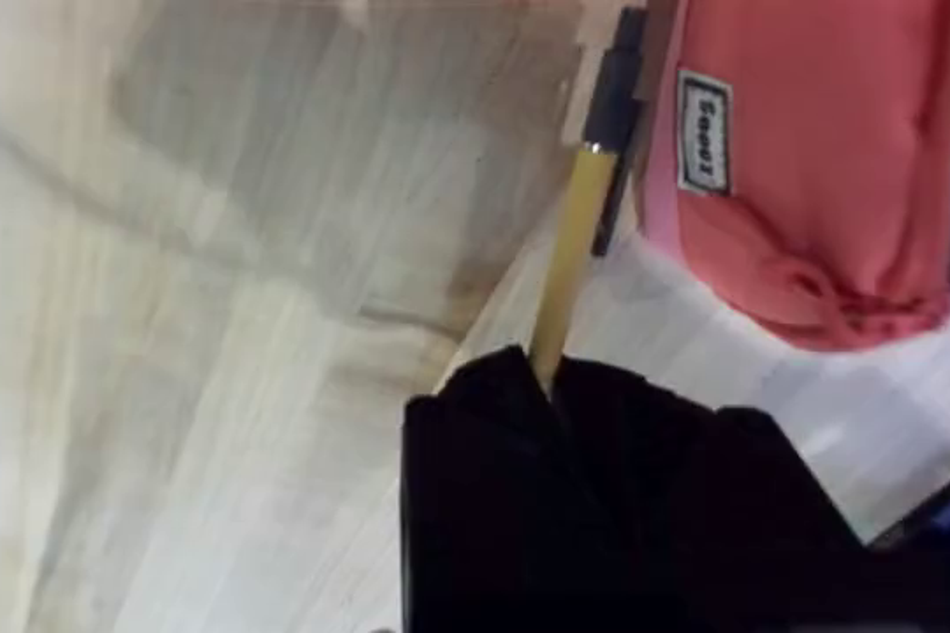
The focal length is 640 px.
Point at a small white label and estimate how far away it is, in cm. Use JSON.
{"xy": [702, 94], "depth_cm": 17.6}
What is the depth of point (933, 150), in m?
0.132
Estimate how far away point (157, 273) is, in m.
0.237
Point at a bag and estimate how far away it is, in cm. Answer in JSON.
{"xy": [801, 181], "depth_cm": 15.7}
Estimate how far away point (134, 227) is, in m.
0.226
